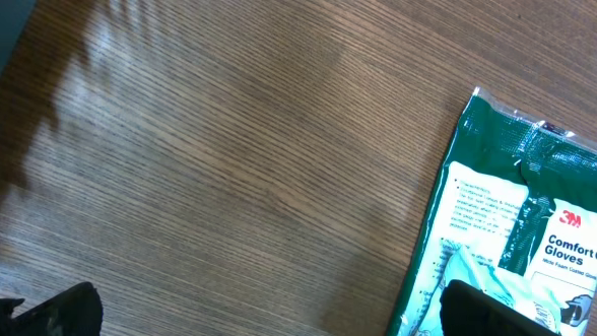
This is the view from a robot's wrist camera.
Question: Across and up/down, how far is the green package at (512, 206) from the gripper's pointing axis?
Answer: right 149 millimetres and down 30 millimetres

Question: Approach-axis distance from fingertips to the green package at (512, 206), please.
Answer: 105 millimetres

